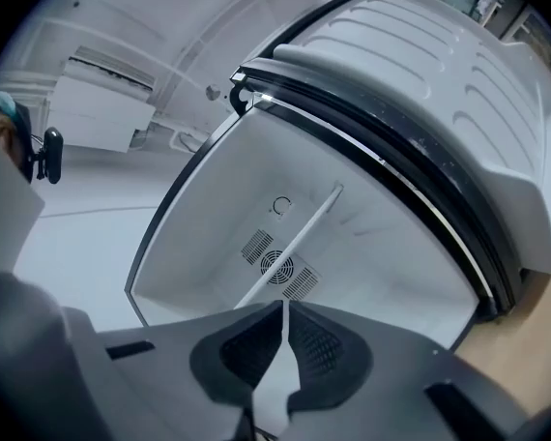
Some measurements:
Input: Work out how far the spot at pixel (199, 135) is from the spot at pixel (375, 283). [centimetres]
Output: ~212 centimetres
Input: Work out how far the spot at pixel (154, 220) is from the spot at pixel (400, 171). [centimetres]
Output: ~31 centimetres
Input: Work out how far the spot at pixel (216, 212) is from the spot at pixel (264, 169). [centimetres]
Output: ~12 centimetres
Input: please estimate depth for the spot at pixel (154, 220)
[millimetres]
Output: That's 186 millimetres.
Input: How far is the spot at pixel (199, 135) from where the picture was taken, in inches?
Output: Depth: 62 inches.
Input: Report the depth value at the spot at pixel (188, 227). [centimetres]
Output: It's 23 centimetres away.
